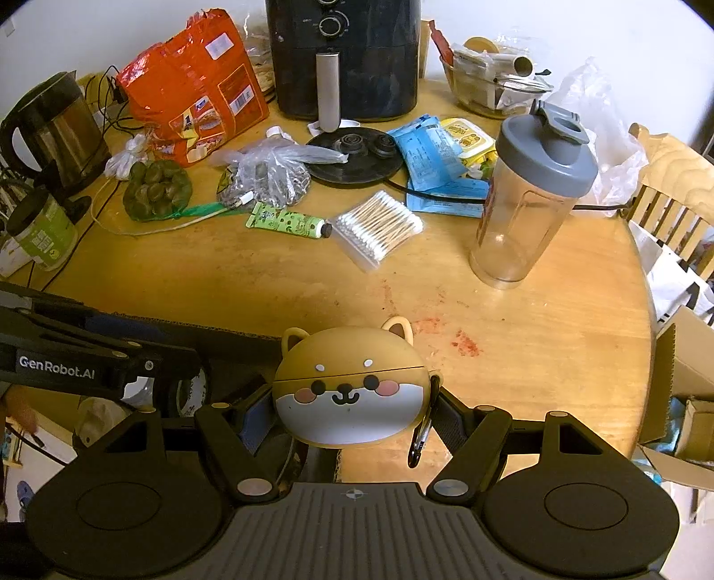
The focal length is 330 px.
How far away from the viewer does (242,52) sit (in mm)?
400

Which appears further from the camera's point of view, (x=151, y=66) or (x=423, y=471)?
(x=151, y=66)

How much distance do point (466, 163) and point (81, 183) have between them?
2.379 ft

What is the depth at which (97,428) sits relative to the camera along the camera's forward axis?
0.192 meters

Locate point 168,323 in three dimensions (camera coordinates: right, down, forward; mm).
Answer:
(-152, 10, 244)

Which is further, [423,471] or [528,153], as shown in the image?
[423,471]

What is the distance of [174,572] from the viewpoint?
1.27 inches

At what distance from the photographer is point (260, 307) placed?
0.341 m

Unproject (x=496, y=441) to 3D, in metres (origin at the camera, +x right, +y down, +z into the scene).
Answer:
(0.035, 0.032, 0.073)

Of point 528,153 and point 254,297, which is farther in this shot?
point 254,297

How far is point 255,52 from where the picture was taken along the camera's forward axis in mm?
564

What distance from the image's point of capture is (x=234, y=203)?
0.406 meters

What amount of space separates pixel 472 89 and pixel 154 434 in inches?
25.82

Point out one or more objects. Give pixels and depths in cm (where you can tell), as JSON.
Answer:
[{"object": "worn wooden table", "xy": [268, 286], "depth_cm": 35.4}, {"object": "dog-faced case", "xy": [348, 388], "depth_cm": 10.8}, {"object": "tube", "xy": [290, 221], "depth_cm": 37.3}, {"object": "small metal clip", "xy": [420, 442]}]

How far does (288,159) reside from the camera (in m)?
0.406

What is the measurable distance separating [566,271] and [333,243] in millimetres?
290

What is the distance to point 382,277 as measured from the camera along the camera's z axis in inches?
14.01

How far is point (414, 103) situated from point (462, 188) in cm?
23.7
